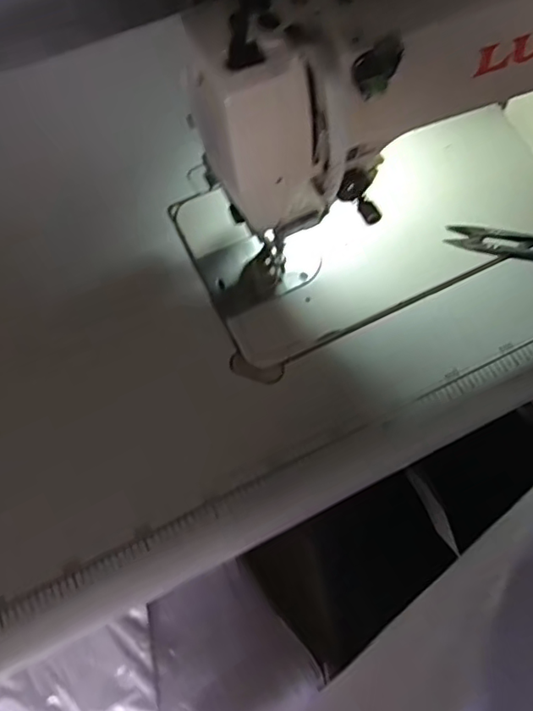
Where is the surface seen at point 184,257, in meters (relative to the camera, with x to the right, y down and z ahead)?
(-0.069, -0.084, 0.504)

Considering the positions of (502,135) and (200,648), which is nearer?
(502,135)

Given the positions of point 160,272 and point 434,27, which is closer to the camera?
point 434,27

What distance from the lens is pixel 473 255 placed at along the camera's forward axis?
0.502 metres

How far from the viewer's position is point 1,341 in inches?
18.91

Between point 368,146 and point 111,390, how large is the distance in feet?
0.953

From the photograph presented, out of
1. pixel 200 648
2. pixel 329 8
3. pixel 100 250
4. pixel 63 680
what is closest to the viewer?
pixel 329 8

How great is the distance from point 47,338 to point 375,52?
1.110 ft

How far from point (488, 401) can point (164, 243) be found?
0.979 ft

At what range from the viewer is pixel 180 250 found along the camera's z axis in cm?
50.7

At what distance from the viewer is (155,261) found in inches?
19.90

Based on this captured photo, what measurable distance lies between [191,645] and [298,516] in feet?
1.393

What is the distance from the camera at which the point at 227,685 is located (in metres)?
0.808

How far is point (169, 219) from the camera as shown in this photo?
1.716 feet

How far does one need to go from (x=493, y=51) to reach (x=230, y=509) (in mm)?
385

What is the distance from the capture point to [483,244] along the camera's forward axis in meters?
0.499

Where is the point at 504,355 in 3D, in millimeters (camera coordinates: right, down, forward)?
(189, -1, 458)

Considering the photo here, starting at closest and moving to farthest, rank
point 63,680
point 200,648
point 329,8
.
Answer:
point 329,8
point 63,680
point 200,648

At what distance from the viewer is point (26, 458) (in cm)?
47.6

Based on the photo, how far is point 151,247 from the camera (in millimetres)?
508

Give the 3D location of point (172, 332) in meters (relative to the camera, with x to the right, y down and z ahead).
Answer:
(-0.081, -0.021, 0.512)

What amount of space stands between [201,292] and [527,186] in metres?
0.332
